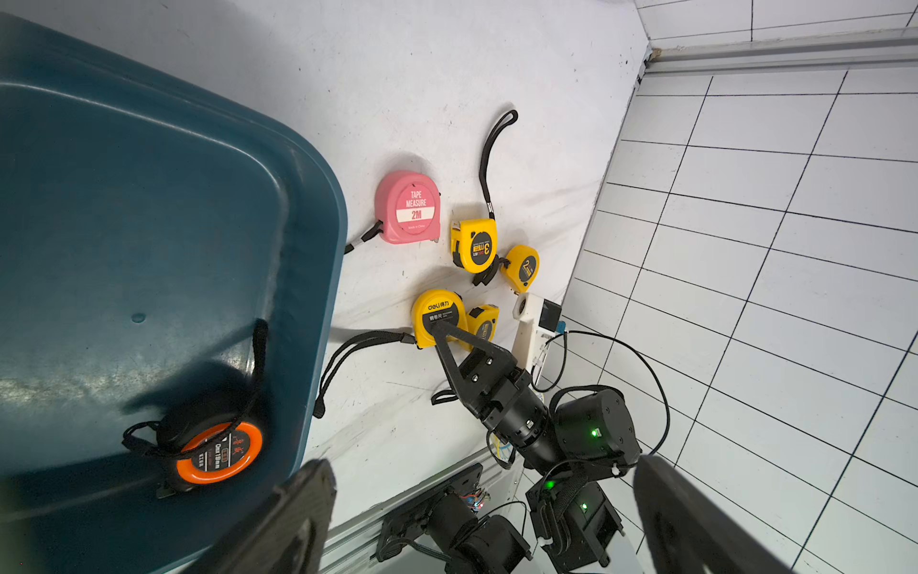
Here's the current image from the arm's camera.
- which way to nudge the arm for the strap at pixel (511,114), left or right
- Right.
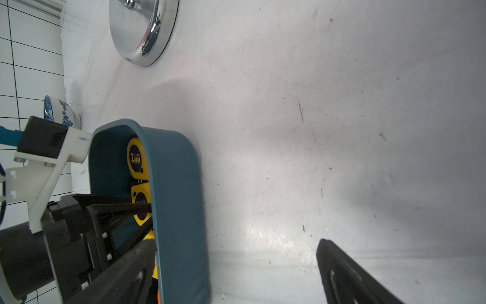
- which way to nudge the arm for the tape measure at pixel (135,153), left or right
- Left.
